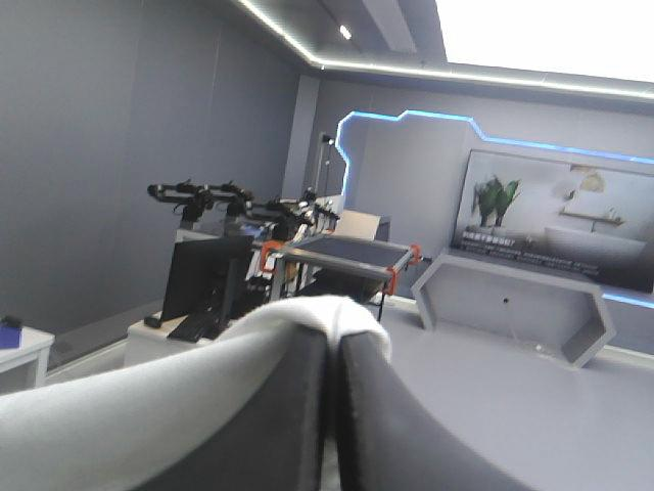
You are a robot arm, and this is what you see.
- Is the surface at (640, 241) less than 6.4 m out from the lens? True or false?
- True
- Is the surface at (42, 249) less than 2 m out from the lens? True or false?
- False
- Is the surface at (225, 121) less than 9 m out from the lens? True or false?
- True
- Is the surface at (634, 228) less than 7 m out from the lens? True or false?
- True
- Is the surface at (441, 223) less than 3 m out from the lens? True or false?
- False
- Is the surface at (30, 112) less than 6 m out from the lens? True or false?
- True
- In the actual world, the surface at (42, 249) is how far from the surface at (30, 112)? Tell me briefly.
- Somewhere around 0.77 m.
